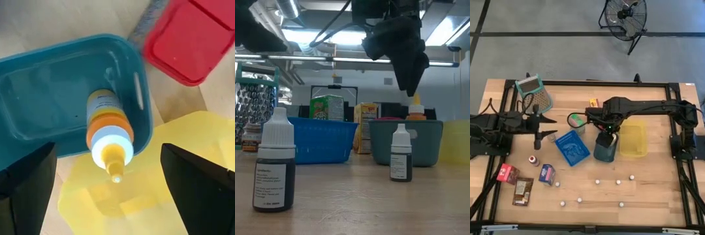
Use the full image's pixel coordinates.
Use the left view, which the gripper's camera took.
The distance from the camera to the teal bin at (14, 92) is 20.8 cm.
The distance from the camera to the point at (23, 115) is 21.9 cm.
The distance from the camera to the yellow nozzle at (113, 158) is 12.7 cm.
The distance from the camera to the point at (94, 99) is 19.3 cm.
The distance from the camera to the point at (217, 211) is 7.1 cm.
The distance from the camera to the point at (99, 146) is 13.7 cm.
